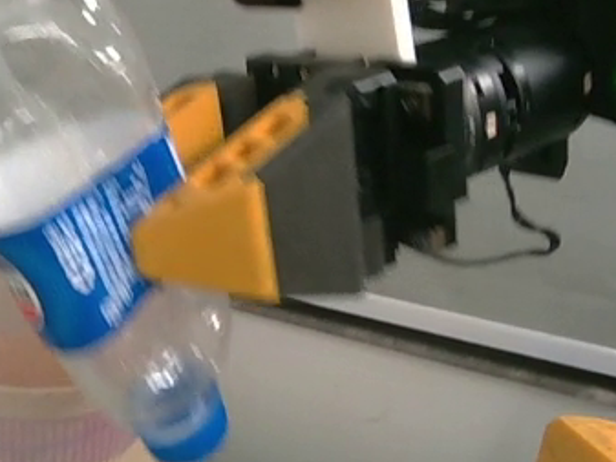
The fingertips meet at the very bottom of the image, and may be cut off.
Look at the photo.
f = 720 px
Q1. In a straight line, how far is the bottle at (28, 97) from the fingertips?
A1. 128 millimetres

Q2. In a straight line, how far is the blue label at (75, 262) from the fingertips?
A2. 104 millimetres

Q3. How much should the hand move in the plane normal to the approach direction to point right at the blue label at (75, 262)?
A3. left: 41 millimetres, then down: 26 millimetres

